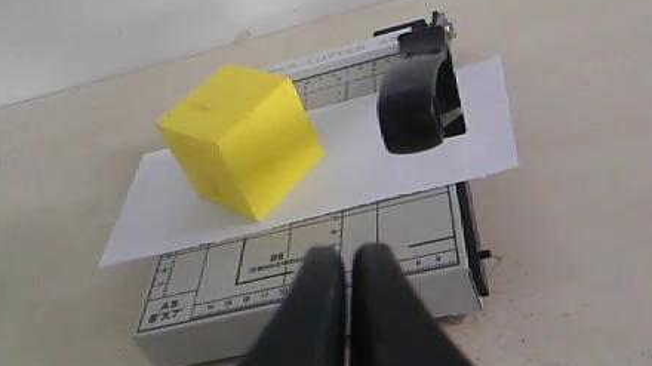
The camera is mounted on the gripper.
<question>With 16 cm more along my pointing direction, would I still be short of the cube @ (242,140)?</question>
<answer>Yes.</answer>
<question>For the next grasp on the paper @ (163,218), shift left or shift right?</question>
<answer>Left, I think.</answer>
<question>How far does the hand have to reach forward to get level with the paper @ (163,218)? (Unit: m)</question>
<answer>I'd say 0.293 m.</answer>
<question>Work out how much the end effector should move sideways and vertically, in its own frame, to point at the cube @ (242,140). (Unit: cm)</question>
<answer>The in-plane displacement from the gripper axis to the cube @ (242,140) amounts to 5.5 cm to the left and 8.5 cm down.</answer>
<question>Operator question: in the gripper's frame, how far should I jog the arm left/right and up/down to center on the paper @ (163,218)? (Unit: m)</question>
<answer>To center the paper @ (163,218) on the tool axis, the gripper moves 0.110 m to the left and 0.150 m down.</answer>
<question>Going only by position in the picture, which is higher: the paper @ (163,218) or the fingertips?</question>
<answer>In the picture, the paper @ (163,218) appears higher than the fingertips.</answer>
